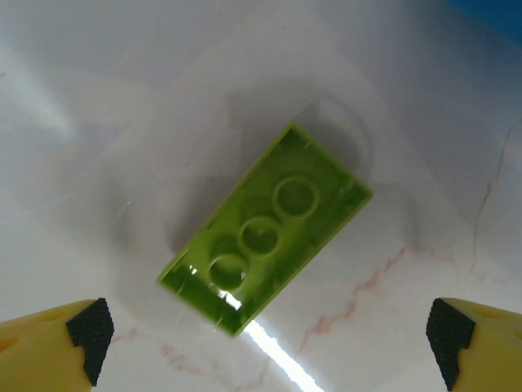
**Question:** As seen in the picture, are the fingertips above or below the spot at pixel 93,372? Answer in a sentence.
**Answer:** The fingertips appear above the spot at pixel 93,372 in the picture.

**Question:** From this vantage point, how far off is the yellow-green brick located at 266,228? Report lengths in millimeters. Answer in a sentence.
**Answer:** The distance from the camera to the yellow-green brick located at 266,228 is 100 mm.

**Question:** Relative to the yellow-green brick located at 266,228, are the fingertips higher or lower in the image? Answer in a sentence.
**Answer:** The fingertips are lower in the image.

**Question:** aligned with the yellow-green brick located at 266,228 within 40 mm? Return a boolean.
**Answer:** True

